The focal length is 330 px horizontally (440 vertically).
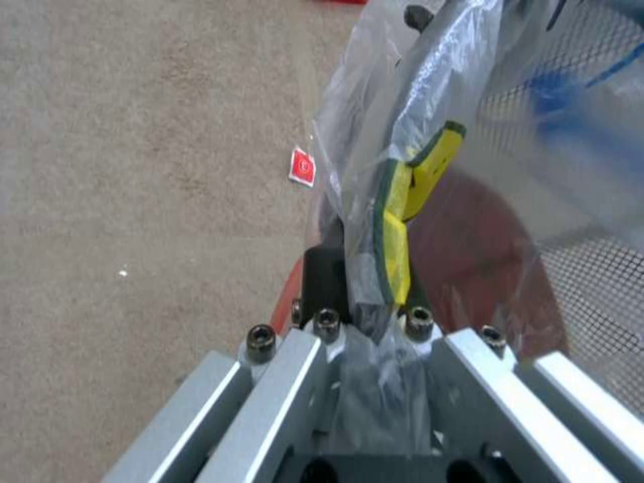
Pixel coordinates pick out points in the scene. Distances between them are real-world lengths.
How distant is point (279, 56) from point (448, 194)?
54.0cm

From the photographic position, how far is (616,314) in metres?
0.183

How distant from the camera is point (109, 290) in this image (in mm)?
408

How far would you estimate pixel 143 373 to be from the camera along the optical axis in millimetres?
389

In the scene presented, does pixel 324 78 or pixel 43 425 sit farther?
pixel 324 78

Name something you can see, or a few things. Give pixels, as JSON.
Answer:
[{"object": "crinkly clear bag", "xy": [430, 88]}]

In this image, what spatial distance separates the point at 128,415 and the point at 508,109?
426 millimetres

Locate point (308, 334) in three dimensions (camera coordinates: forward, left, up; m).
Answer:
(0.088, 0.004, -0.019)

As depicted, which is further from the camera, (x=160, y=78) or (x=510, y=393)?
(x=160, y=78)

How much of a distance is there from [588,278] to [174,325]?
1.373 ft

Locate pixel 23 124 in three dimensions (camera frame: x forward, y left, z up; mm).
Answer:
(447, 410, 120)

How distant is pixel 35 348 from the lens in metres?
0.364

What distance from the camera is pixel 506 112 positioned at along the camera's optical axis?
181 mm

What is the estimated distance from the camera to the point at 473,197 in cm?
20.7

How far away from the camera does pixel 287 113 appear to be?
2.004 ft

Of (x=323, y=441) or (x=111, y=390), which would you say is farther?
(x=111, y=390)

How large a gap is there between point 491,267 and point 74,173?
0.512m

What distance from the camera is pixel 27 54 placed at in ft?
1.593
